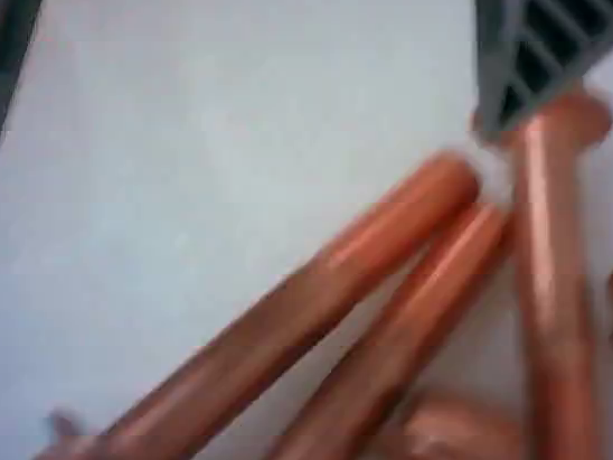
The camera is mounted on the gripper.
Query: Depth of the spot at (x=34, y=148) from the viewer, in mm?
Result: Around 144 millimetres.
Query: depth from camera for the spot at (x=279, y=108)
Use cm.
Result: Around 14.1 centimetres.
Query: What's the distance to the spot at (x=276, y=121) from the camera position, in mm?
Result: Around 143 millimetres.
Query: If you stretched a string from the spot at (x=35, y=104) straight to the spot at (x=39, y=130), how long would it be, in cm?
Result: Around 0.7 centimetres.
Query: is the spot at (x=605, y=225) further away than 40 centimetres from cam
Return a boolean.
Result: False
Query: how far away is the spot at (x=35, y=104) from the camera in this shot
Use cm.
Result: Around 13.8 centimetres.
